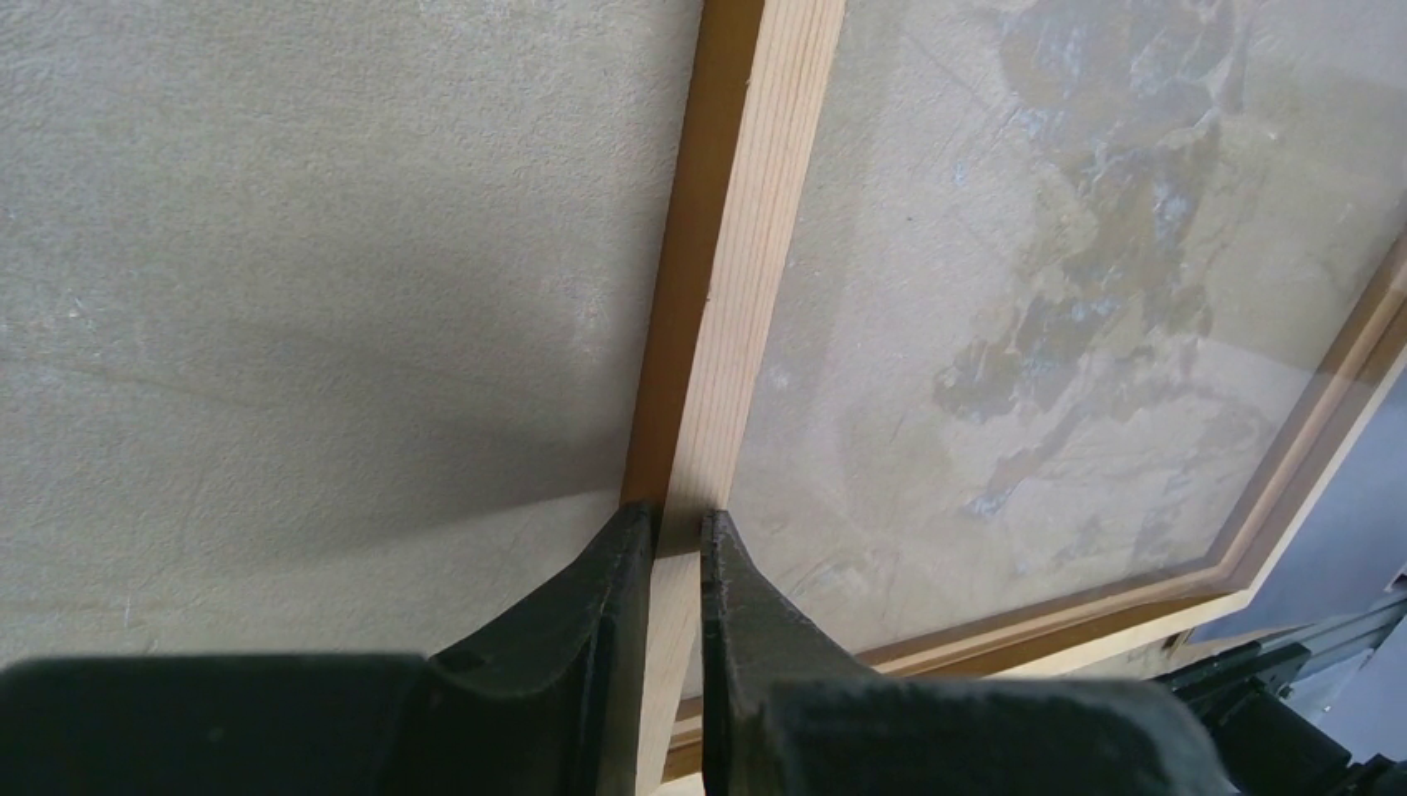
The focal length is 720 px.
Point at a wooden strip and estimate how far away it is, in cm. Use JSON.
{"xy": [764, 53], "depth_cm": 11.6}
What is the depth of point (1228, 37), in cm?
18.1
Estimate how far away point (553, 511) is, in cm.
15.4
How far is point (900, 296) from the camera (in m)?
0.17
